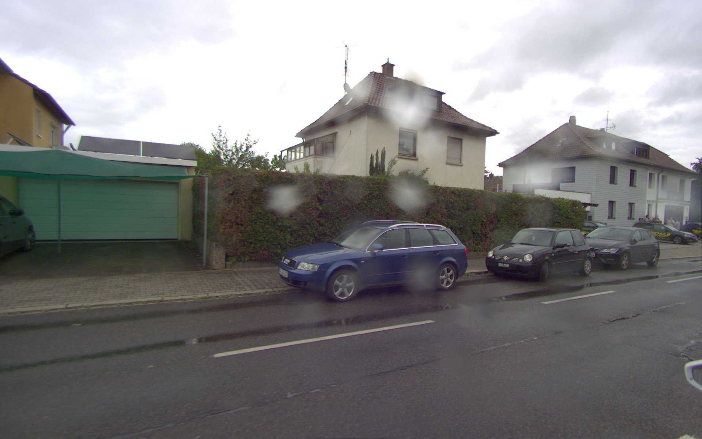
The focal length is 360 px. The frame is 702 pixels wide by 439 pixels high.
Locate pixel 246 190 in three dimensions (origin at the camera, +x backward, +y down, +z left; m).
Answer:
(-9.08, -0.78, 2.70)

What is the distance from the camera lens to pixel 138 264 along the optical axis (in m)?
9.02

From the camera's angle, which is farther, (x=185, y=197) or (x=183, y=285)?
(x=185, y=197)

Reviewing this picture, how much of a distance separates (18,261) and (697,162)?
109524 mm

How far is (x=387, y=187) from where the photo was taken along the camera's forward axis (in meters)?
11.4

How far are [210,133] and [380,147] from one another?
8.27 meters

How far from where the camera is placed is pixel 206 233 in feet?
34.6

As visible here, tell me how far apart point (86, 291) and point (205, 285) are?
2.02m

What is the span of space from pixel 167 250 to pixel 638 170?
39.5 metres

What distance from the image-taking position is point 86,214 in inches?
477

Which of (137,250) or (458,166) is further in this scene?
(458,166)

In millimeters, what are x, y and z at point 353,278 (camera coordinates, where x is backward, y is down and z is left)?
(-6870, 1039, -1)

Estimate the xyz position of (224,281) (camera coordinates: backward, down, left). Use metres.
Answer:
(-7.90, 1.26, 2.84)

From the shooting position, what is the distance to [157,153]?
12868 millimetres

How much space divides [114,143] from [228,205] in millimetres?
6697

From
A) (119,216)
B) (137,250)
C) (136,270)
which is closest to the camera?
(136,270)

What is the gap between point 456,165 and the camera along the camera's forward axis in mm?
21464

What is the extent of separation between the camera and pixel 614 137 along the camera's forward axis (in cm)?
3788

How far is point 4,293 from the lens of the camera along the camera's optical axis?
6178 millimetres

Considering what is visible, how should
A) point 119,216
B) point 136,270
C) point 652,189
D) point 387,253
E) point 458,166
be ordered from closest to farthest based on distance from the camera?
1. point 387,253
2. point 136,270
3. point 119,216
4. point 458,166
5. point 652,189

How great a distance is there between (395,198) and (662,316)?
7.13 m

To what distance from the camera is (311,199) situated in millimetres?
10019

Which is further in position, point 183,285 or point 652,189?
point 652,189
